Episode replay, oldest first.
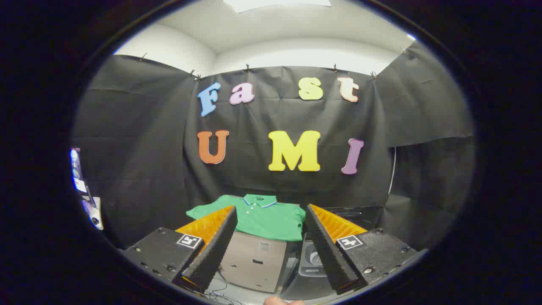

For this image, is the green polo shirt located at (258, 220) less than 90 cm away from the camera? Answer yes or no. yes
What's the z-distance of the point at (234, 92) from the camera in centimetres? 97.1 cm
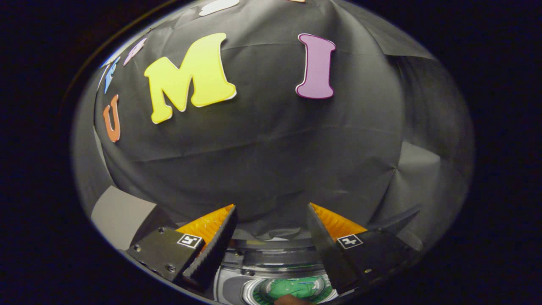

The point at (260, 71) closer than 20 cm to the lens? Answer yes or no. no
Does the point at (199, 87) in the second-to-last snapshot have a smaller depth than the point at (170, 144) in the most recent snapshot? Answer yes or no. no
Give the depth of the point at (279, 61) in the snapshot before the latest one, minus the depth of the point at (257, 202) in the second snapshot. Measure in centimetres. 33.8 cm
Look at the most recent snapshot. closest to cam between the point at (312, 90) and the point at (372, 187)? the point at (312, 90)
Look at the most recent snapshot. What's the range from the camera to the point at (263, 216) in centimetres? 66.2 cm
